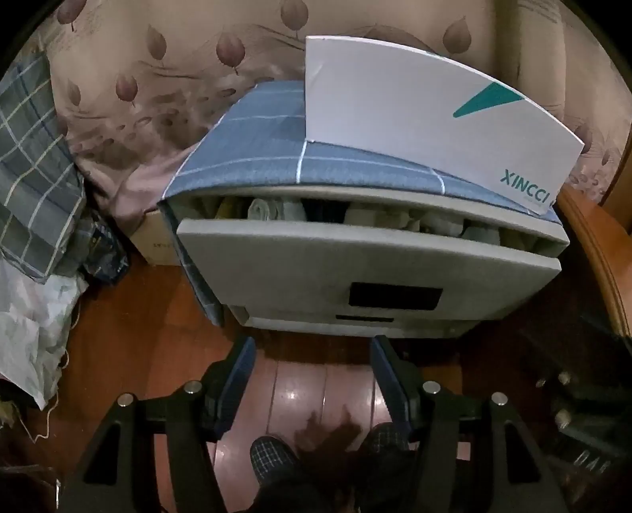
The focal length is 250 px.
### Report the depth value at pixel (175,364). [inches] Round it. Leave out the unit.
20

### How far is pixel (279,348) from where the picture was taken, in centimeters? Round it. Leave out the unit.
56

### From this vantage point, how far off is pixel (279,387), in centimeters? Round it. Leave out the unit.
51

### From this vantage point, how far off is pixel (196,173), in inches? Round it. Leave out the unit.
8

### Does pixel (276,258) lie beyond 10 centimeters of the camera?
Yes

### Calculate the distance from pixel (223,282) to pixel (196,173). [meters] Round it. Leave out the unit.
0.14

